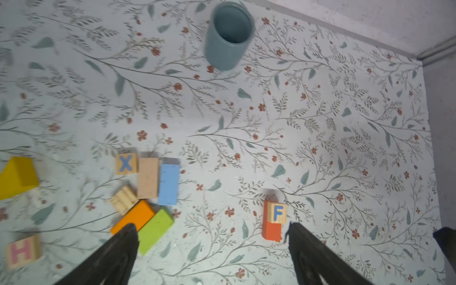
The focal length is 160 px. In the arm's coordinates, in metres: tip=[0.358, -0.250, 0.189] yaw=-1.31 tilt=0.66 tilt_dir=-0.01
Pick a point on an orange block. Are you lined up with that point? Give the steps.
Orange block: at (141, 213)
Going straight down, the gripper lands at: (191, 191)
Error right in the image ≈ -0.075 m
Error up in the image ≈ -0.025 m
Image right, in the arm's axes = (cos(yaw), sin(yaw)) = (cos(-1.31), sin(-1.31)) = (0.258, -0.966)
Image up, in the arm's axes = (-sin(yaw), cos(yaw)) = (0.966, 0.258)
Move = error right × image right + error up × image up = -0.075 × (0.258, -0.966) + (-0.025) × (0.966, 0.258) = (-0.043, 0.066) m
Target = tip + move = (0.358, -0.250) + (-0.043, 0.066) = (0.315, -0.184) m
Length of the move = √((-0.043)² + 0.066²) = 0.079 m
Lined up (within 0.02 m)? 0.079 ≥ 0.02, so no
